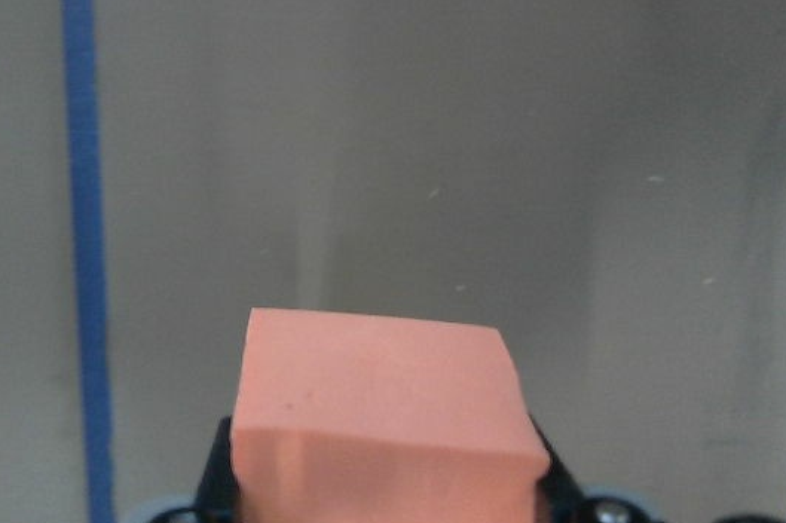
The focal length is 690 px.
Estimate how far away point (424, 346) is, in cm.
16.9
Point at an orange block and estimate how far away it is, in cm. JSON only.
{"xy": [384, 439], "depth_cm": 12.9}
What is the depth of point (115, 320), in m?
0.228
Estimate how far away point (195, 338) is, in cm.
22.9
